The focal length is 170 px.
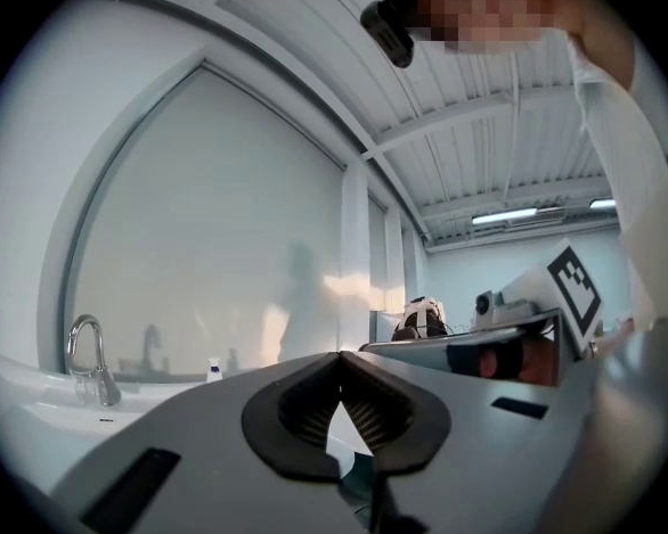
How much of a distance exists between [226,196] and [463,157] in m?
2.44

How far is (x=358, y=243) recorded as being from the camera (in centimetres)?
134.3

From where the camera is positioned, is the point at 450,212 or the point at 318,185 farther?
the point at 450,212

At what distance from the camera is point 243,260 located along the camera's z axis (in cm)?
77.0

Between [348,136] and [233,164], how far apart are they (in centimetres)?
119.4

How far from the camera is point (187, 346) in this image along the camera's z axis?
520 millimetres

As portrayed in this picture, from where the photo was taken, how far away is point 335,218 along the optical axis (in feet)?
4.58

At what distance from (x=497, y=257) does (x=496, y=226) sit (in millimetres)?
640

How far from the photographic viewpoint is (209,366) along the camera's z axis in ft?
1.85

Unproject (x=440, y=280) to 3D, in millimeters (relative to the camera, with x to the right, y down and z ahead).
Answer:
(2293, 284, 3342)

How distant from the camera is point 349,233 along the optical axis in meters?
1.40

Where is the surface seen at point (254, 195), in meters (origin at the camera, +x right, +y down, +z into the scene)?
(-0.426, -0.388, 0.850)

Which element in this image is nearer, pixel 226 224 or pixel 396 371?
pixel 396 371

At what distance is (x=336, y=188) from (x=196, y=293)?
133.2 cm

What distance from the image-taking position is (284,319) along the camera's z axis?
0.90m

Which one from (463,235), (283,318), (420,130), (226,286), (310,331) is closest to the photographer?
(226,286)

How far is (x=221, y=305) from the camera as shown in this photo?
2.172 feet

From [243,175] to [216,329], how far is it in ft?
2.52

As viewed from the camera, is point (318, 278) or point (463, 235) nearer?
point (318, 278)

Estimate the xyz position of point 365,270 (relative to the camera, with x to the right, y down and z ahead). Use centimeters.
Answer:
(24.8, 2.6, 135.1)

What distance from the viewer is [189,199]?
59.3 cm

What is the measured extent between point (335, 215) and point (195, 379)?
4.509 feet

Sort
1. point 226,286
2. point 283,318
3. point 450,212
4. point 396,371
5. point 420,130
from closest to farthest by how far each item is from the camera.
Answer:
point 396,371 < point 226,286 < point 283,318 < point 420,130 < point 450,212
